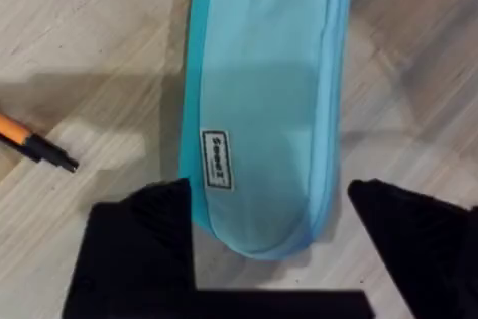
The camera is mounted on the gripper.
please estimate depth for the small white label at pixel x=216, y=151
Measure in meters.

0.204 meters from the camera.

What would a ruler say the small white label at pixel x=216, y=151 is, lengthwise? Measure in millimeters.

It's 32 millimeters long.

